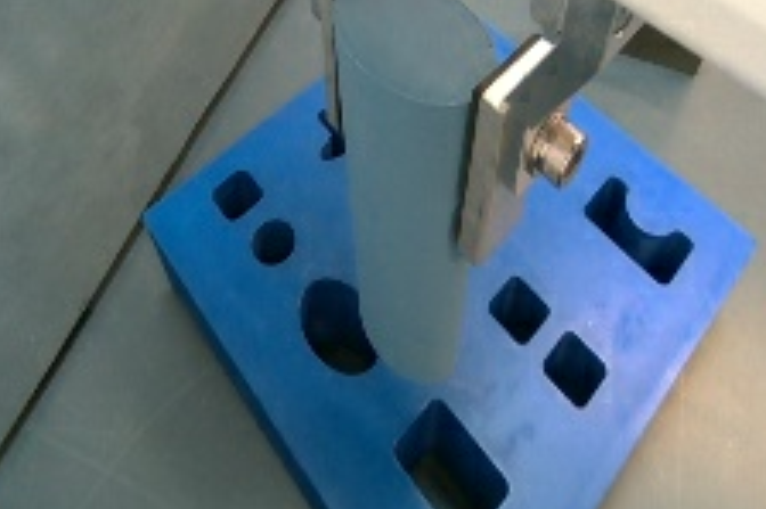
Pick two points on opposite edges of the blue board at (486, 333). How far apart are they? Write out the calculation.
Actual size ~ 23.8 cm
Opposite edges: (288, 461), (699, 197)
Size in pixels = sqrt((699 - 288)**2 + (461 - 197)**2) = 488 px
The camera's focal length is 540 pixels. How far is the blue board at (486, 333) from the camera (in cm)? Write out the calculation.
Depth = focal length * actual size / size in pixels = 540 * 23.8 / 488 = 26.3 cm
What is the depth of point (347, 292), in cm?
26.8
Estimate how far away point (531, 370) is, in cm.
24.3
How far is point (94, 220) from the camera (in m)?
0.317
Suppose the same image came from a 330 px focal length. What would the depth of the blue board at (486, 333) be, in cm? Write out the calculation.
Depth = focal length * actual size / size in pixels = 330 * 23.8 / 488 = 16.1 cm
